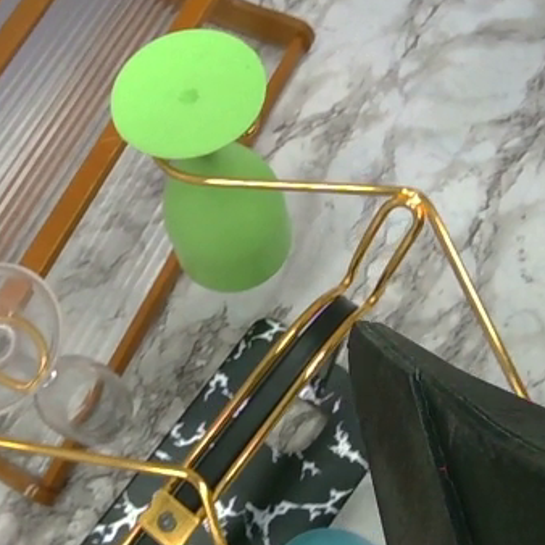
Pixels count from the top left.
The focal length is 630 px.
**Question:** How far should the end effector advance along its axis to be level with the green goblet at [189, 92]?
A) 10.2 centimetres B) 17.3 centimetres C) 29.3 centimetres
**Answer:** B

